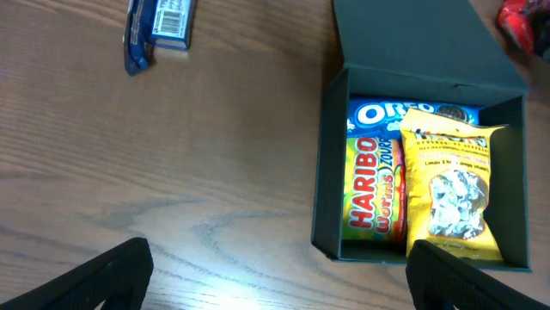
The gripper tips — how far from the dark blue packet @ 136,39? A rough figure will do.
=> 297 mm
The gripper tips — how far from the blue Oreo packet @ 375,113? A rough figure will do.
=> 245 mm
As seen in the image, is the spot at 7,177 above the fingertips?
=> yes
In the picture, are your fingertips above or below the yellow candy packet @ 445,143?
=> below
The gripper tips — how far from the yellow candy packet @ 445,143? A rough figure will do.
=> 276 mm
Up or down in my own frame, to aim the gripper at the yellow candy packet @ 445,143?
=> down
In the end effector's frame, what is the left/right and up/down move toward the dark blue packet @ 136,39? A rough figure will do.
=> left by 151 mm, up by 53 mm
